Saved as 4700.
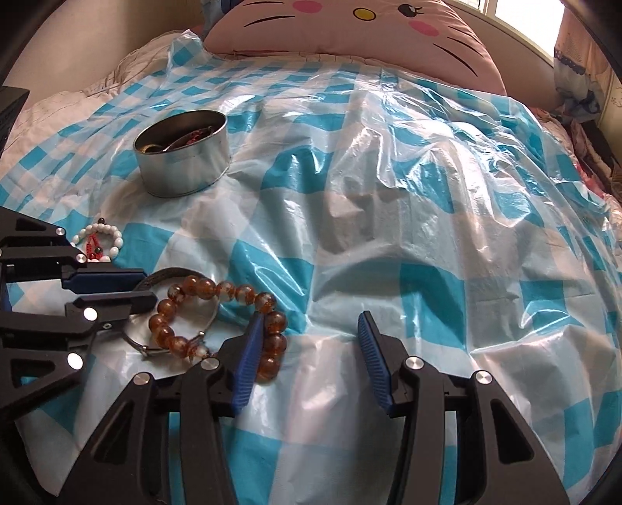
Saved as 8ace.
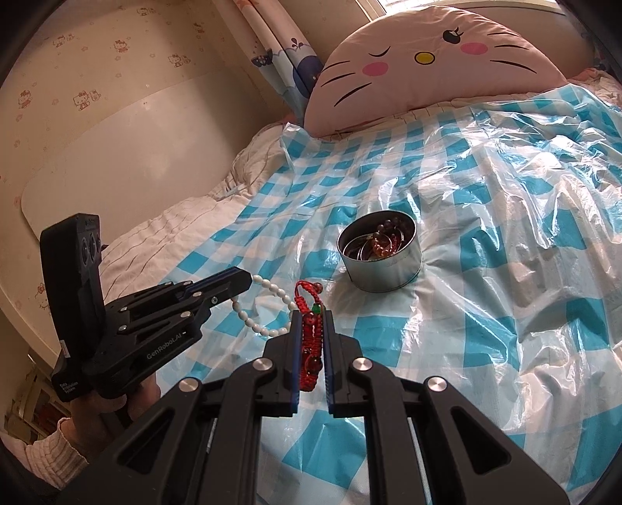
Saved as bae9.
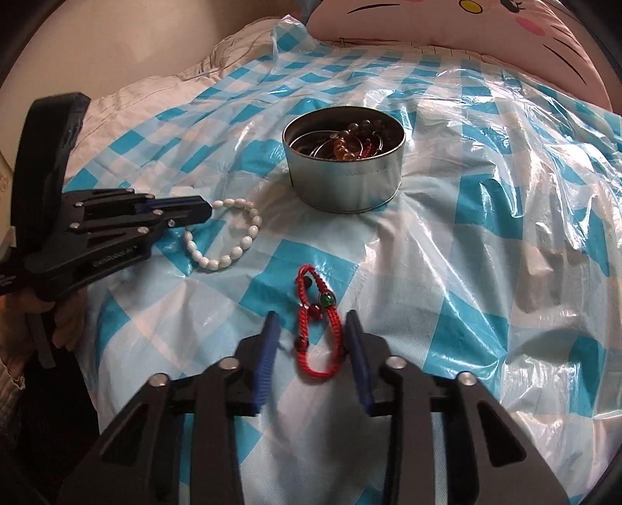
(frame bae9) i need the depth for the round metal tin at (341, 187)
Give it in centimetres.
Approx. 16.0 centimetres.
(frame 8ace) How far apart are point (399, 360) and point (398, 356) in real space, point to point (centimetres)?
Approx. 0.4 centimetres.
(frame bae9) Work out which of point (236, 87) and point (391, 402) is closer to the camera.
Point (391, 402).
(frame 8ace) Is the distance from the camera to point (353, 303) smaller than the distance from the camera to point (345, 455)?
No.
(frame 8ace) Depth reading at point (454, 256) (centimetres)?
Approx. 23.3 centimetres.
